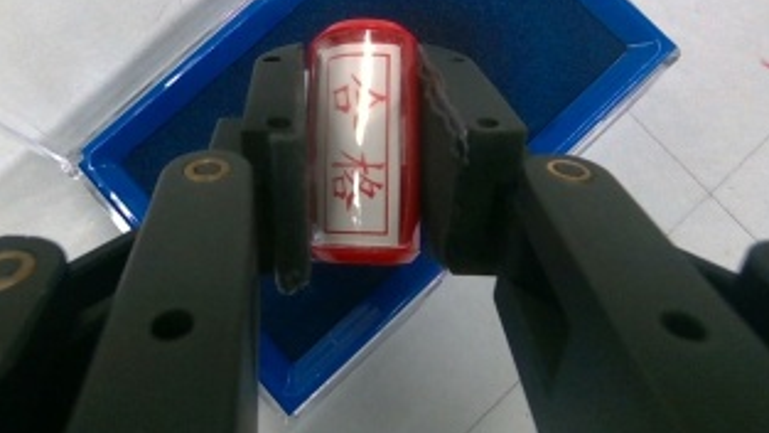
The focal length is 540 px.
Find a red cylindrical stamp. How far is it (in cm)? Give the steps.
Pixel: (362, 55)
Opposite edges: (363, 20), (363, 262)
Size in pixels = 262 - 20 = 242 px
Physical size ≈ 4.7 cm
Depth = focal length * physical size / size in pixels = 540 * 4.7 / 242 = 10.5 cm
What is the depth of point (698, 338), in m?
0.053
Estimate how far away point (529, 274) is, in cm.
7.9
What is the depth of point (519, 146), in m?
0.082
